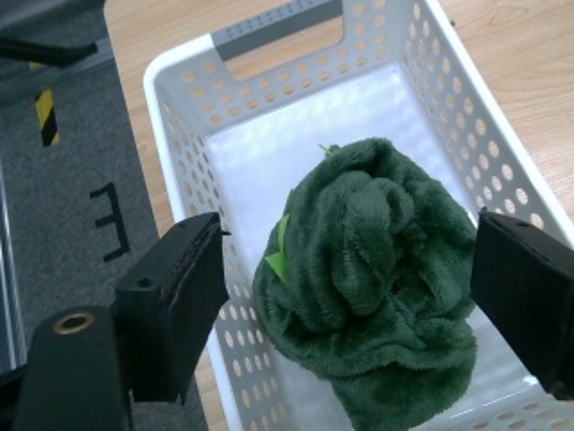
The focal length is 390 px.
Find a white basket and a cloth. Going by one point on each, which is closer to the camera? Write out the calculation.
White basket: pixel (391, 85), depth ~ 28.5 cm
Cloth: pixel (363, 281), depth ~ 15.4 cm
Comparison: 15.4 < 28.5
Answer: cloth
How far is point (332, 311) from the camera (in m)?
0.17
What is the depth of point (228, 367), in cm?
18.0
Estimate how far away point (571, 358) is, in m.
0.07
